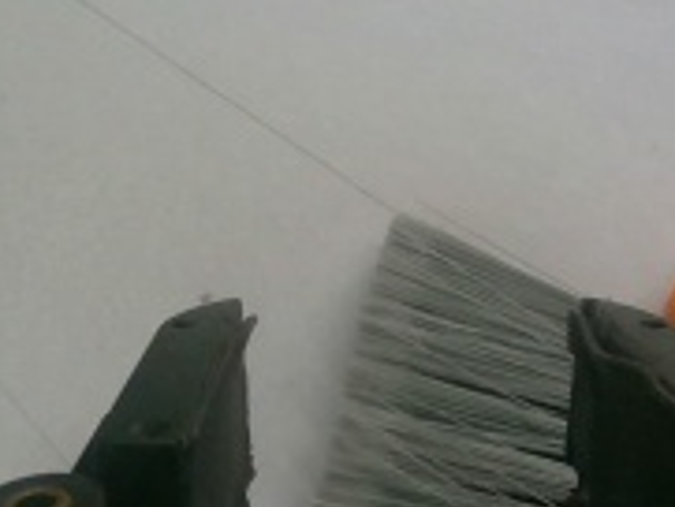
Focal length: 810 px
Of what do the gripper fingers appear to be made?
They appear to be made of dark plastic or rubber.
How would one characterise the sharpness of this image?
The image is somewhat soft and slightly blurred.
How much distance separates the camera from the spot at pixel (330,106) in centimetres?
22.3
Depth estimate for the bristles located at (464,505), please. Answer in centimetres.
14.8
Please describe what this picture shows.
The picture shows grey brush bristles between two dark gripper fingers above a pale, plain surface marked with thin lines, with a small patch of orange at the right edge.
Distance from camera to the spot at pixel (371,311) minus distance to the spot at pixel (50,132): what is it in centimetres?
-4.3
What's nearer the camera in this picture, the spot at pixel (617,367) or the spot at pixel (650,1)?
spot at pixel (617,367)
